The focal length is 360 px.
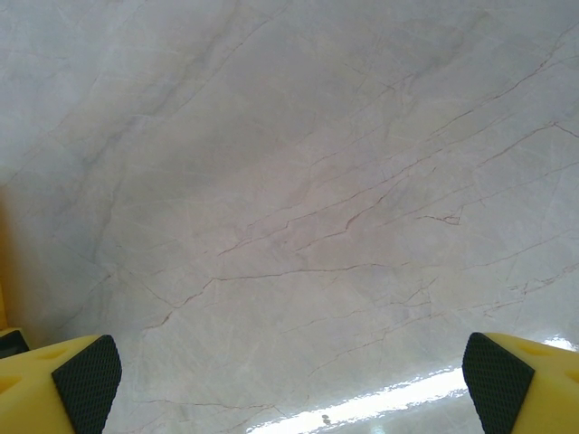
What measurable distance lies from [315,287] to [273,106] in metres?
0.110

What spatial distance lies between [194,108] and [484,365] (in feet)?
0.677

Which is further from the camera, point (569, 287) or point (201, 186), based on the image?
point (201, 186)

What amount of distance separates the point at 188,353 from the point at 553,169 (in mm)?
232

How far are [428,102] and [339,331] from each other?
0.134 meters

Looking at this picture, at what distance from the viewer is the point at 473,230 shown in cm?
18.1

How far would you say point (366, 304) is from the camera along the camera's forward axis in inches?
7.80

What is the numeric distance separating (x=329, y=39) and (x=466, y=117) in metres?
0.086

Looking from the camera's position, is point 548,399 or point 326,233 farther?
point 326,233

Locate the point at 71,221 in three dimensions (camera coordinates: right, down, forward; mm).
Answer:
(-157, 3, 259)

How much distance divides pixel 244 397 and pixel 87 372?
0.534 ft

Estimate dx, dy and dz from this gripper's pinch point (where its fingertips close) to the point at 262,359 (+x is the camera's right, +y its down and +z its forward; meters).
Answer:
(-0.015, 0.052, 0.125)

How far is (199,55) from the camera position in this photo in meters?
0.224

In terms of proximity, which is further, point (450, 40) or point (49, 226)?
point (49, 226)

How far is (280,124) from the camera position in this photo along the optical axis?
21.0 centimetres

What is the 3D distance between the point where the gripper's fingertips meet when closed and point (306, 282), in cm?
11.6

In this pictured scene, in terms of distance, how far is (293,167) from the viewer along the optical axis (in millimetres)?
209

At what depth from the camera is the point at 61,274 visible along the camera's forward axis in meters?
0.264

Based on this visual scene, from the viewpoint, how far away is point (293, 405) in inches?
8.38

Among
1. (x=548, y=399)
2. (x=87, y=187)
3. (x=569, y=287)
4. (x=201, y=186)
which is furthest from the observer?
(x=87, y=187)

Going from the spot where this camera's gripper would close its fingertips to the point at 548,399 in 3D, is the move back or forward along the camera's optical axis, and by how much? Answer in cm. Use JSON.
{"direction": "back", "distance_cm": 2.9}

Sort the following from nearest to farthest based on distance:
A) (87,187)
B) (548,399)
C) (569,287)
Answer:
1. (548,399)
2. (569,287)
3. (87,187)

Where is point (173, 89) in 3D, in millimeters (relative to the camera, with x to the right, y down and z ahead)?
(-73, -84, 231)

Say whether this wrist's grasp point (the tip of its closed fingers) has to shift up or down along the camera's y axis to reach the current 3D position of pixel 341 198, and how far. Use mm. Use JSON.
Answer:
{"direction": "up", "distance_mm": 46}

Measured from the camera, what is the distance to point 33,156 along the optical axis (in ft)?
0.880

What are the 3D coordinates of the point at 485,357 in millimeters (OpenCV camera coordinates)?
(48, 33, 84)

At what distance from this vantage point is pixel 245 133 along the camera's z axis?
21.7cm
